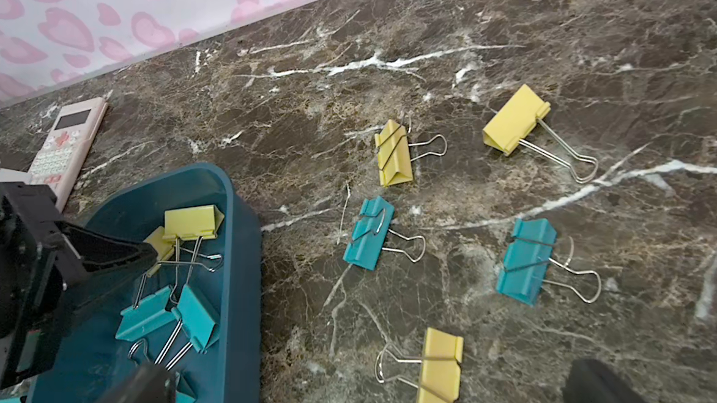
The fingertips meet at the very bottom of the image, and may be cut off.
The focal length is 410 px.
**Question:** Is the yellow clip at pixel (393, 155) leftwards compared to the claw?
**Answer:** no

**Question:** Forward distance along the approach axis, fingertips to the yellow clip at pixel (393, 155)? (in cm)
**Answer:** approximately 24.1 cm

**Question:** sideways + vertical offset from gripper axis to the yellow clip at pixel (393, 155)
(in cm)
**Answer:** right: 2.3 cm, then down: 6.6 cm

